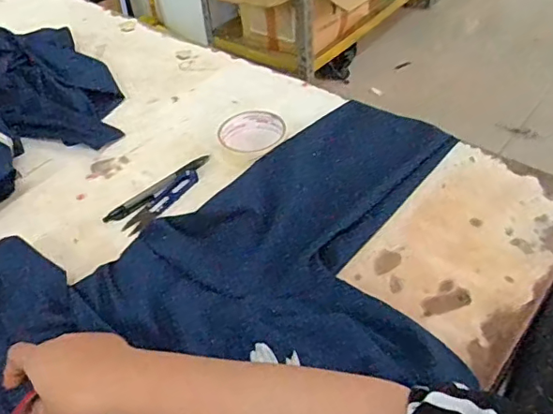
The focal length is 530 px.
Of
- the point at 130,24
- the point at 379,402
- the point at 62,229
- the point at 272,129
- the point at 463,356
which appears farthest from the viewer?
the point at 130,24

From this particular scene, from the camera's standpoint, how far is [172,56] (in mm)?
821

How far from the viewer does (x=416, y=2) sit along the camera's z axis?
2116mm

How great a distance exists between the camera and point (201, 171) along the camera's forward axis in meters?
0.615

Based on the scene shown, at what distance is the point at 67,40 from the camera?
82.0cm

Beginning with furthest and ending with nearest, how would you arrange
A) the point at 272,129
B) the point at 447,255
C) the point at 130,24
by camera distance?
the point at 130,24
the point at 272,129
the point at 447,255

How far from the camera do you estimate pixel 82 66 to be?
0.782 m

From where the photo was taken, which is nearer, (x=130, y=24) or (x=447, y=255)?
(x=447, y=255)

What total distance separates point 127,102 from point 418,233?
44.1 centimetres

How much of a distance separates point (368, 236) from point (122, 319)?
0.242 metres

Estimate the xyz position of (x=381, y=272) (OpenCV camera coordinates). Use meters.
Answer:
(0.097, 0.060, 0.508)

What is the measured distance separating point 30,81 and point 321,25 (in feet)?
4.052

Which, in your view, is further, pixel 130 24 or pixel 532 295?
pixel 130 24

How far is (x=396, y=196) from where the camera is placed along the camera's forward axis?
1.804 feet

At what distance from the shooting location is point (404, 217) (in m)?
0.539

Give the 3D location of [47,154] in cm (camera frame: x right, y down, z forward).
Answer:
(-29.4, -6.8, 67.0)

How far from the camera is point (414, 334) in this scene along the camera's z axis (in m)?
0.433

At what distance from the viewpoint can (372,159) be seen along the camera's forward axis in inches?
22.90

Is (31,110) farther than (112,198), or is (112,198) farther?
(31,110)

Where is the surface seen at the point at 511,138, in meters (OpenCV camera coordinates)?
(0.777, -0.230, 1.790)

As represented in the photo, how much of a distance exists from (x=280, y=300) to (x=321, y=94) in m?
0.362

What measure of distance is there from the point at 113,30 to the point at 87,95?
23.1 cm

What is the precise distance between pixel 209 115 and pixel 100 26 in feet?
1.221
